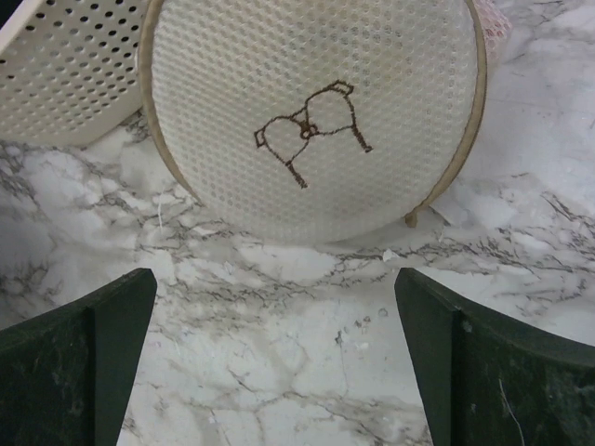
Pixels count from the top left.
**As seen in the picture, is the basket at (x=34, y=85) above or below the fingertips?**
Above.

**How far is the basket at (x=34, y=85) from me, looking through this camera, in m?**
0.261 metres.

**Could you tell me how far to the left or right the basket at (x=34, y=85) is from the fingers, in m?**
Left by 0.159 metres.

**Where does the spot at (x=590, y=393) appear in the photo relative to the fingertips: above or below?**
Below.

